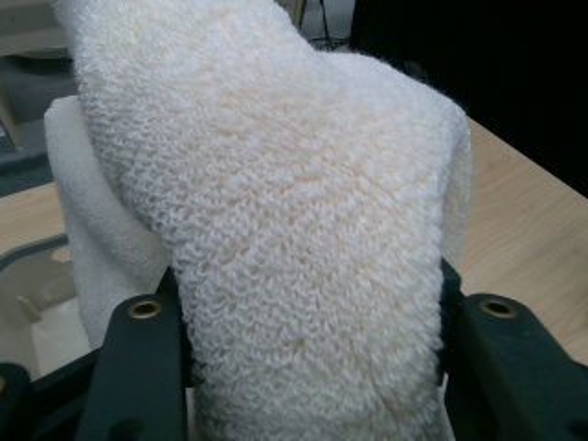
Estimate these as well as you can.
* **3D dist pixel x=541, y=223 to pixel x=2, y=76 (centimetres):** 203.4
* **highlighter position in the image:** not found
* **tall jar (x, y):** no tall jar visible
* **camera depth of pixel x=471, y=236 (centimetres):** 52.3
